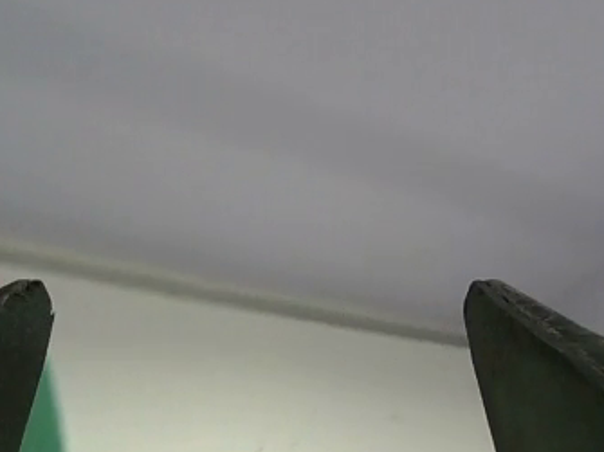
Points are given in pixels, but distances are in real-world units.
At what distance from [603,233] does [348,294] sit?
0.363m

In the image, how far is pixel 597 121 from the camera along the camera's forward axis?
823 millimetres

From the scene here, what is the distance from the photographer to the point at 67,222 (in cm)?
76.7

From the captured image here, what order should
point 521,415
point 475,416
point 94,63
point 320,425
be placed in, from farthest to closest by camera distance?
point 475,416 > point 320,425 > point 94,63 > point 521,415

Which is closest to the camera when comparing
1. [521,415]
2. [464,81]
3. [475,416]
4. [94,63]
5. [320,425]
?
[521,415]

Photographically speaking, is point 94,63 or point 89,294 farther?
point 89,294

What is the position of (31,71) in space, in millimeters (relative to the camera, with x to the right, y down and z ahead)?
(-244, -140, 625)

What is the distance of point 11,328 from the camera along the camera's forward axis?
12.9 centimetres

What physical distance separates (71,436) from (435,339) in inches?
22.64

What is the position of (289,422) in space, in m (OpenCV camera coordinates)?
(-0.015, 0.225, 0.813)

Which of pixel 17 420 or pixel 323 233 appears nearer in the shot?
pixel 17 420

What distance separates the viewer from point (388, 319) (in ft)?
3.362

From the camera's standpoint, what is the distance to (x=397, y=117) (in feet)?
2.479

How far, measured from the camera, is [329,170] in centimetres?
79.1

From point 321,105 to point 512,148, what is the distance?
251mm

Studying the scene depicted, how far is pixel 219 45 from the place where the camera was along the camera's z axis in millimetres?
648

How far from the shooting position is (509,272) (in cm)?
101.1

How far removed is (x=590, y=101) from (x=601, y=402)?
779 millimetres

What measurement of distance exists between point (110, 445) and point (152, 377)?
9.4 cm

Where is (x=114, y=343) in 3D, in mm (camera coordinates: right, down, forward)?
(-203, 126, 757)

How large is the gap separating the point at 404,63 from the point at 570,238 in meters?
0.421

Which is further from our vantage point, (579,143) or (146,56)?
(579,143)

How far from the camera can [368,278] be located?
949 millimetres
